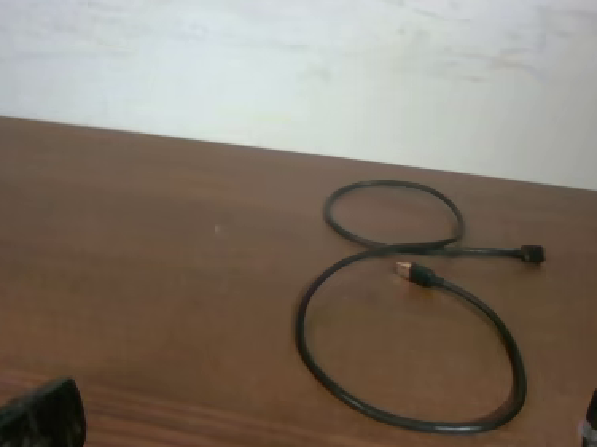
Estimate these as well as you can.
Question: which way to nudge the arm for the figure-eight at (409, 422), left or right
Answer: right

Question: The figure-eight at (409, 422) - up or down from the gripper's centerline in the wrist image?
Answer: down

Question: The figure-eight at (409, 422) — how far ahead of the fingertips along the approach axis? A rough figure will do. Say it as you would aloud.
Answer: one hundred fifty-two millimetres

